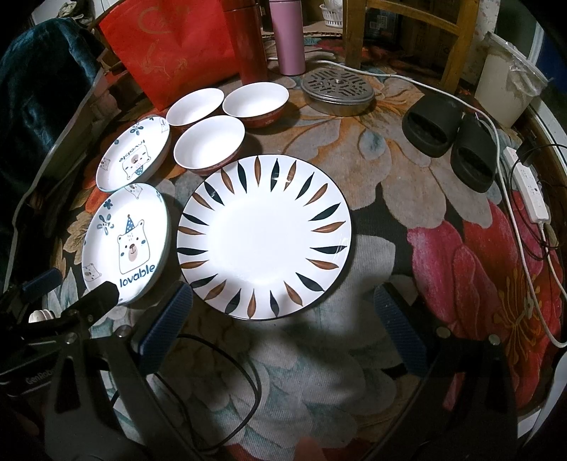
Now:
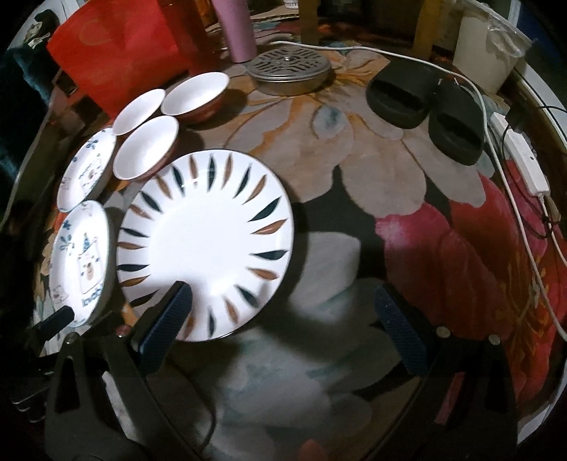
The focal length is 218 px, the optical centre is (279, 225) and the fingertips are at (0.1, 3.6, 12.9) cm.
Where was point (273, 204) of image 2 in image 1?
[332, 208]
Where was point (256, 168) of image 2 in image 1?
[318, 177]
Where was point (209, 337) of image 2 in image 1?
[272, 315]
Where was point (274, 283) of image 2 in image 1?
[333, 272]
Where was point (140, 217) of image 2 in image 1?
[201, 206]
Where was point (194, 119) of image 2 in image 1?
[254, 124]
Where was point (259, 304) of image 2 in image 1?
[321, 288]
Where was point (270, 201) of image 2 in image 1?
[330, 206]
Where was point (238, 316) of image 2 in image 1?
[300, 298]
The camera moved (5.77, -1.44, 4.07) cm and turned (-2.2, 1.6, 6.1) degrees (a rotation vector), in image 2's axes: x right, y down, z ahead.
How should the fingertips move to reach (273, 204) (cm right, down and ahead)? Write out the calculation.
Same point in image 1: (332, 208)
Lens distortion: small
Without the rotation = (332, 208) rotated by (2.2, -1.6, -6.1) degrees = (323, 194)
Shift in x = 323 - 273 = 50 px
Pixels from centre = 323 - 279 = 44 px
Depth = (focal length × move right - pixels from centre × move ahead) / shift = (218 × 5.77 - 44 × 4.07) / 50 = (1257.86 - 179.08) / 50 = 1078.78 / 50 = 21.6 cm
Right of the camera = (x - centre x) × depth / focal length = (273 - 279) × 21.6 / 218 = -0.6 cm
Down from the camera = (y - centre y) × depth / focal length = (204 - 225) × 21.6 / 218 = -2.1 cm
From the fingertips = (right, down, depth) - fingertips = (-0.6, -2.1, 21.6) - (0.1, 3.6, 12.9) = (-0.7, -5.7, 8.7) cm
Between the fingers? no
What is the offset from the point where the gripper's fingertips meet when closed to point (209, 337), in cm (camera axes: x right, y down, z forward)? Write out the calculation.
Same point in image 1: (272, 315)
Lens distortion: too large to triangulate
Estimated depth ≈ 16.0 cm
Right of the camera ≈ -6.0 cm
Down from the camera ≈ 9.4 cm
From the fingertips = (right, down, depth) - fingertips = (-6.0, 9.4, 16.0) - (0.1, 3.6, 12.9) = (-6.1, 5.8, 3.1) cm
Between the fingers? no
